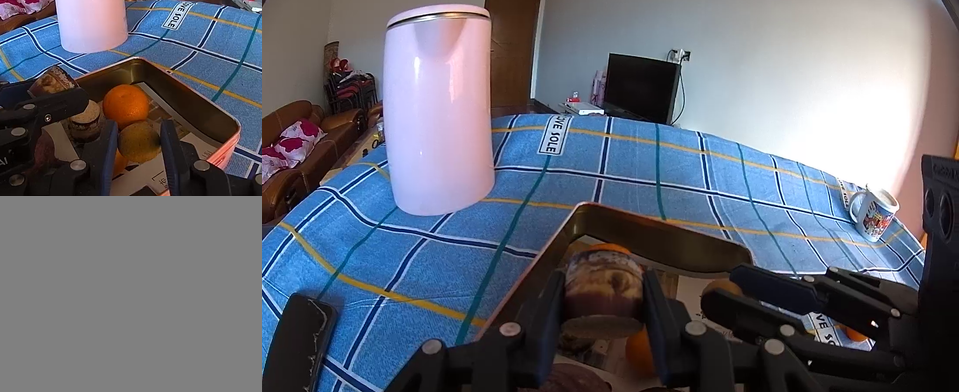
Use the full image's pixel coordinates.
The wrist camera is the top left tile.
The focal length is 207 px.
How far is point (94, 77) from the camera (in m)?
0.218
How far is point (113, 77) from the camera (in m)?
0.236
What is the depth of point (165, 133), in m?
0.106
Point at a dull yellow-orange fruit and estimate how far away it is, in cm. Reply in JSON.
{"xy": [139, 142], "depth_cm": 11.4}
